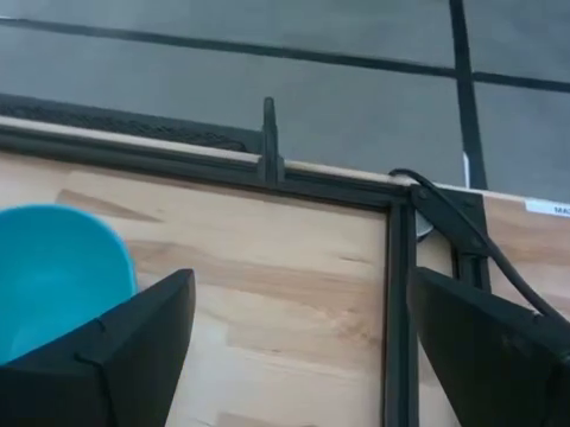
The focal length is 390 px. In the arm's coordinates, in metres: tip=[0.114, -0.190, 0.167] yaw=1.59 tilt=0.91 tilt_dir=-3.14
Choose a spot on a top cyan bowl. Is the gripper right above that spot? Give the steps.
Top cyan bowl: pixel (27, 273)
Where the gripper would land: (275, 384)
Gap right in the picture ≈ -0.179 m
Gap up in the picture ≈ 0.067 m
Picture right, in the arm's axes = (cos(yaw), sin(yaw)) = (cos(1.59), sin(1.59)) = (-0.019, 1.000)
Picture up, in the arm's axes = (-sin(yaw), cos(yaw)) = (-1.000, -0.019)
Move = gap right · picture right + gap up · picture up = -0.179 · (-0.019, 1.000) + 0.067 · (-1.000, -0.019) = (-0.064, -0.180) m
Goal = tip + move = (0.114, -0.190) + (-0.064, -0.180) = (0.050, -0.370) m
Distance to move = √((-0.064)² + (-0.180)²) = 0.191 m
Lined up (within 0.02 m)? 0.191 ≥ 0.02, so no
